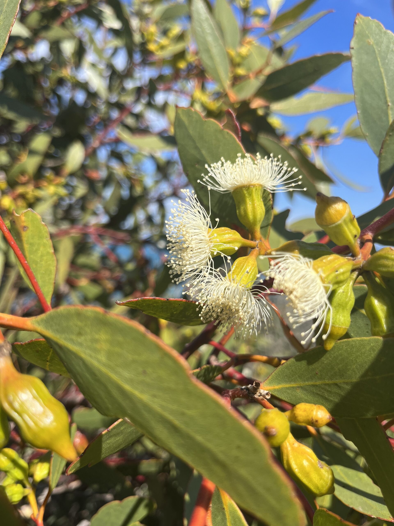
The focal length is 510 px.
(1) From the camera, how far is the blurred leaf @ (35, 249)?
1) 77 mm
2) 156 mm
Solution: 2) 156 mm
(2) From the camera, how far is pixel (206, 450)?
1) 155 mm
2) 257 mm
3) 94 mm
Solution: 3) 94 mm
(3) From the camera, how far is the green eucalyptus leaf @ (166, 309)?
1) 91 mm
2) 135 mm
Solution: 2) 135 mm
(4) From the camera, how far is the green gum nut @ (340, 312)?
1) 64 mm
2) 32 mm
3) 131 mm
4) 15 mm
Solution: 3) 131 mm
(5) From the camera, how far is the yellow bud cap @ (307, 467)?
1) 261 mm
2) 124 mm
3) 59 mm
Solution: 2) 124 mm
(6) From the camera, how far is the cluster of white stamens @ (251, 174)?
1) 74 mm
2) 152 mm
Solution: 2) 152 mm
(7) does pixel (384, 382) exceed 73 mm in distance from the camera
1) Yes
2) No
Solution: 1) Yes
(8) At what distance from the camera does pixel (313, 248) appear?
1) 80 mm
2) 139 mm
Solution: 2) 139 mm
